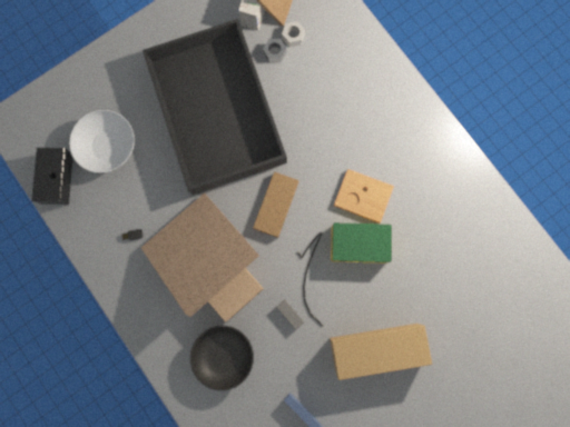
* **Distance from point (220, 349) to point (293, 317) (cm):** 14 cm
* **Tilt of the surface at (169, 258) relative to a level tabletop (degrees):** 29°
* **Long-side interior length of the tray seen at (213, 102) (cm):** 27 cm
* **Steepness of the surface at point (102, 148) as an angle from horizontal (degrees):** 0°
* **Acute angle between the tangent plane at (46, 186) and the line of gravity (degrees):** 90°
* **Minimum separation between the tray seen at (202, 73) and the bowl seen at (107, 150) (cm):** 6 cm
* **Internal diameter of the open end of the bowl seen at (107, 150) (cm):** 11 cm
